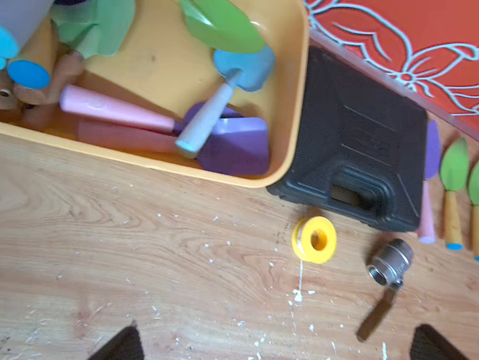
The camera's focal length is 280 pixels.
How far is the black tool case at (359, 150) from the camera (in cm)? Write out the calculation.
Actual size: about 18.5 cm
Edges: (340, 213), (380, 83)
Size in the image = sqrt((380 - 340)^2 + (213 - 83)^2) = 136 px
Distance from the camera = focal length * actual size / size in the image = 280 * 18.5 / 136 = 38.1 cm
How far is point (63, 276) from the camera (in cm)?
27.2
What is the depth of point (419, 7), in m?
0.397
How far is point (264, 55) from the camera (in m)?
0.377
